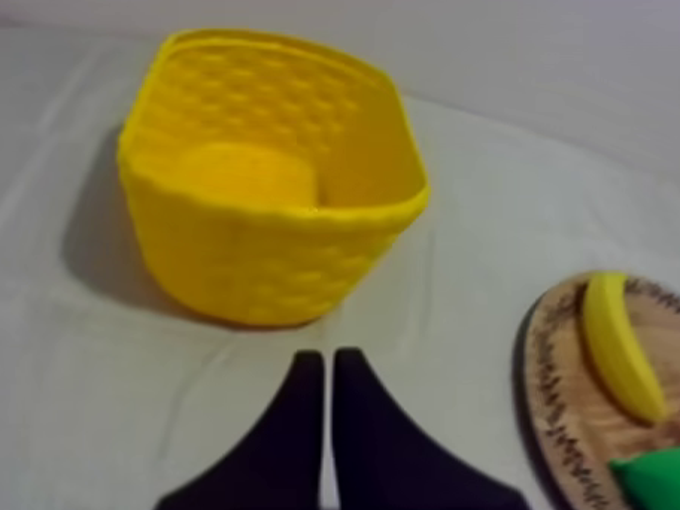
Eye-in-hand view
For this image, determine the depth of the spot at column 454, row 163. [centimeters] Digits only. 62.2
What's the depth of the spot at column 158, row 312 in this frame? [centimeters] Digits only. 38.6
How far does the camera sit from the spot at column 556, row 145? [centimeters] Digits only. 72.7
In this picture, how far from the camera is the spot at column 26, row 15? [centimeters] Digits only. 61.7
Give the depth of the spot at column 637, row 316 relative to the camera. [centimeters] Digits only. 50.4
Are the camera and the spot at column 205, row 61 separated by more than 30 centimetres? Yes.
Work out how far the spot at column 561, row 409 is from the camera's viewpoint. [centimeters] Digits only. 40.0
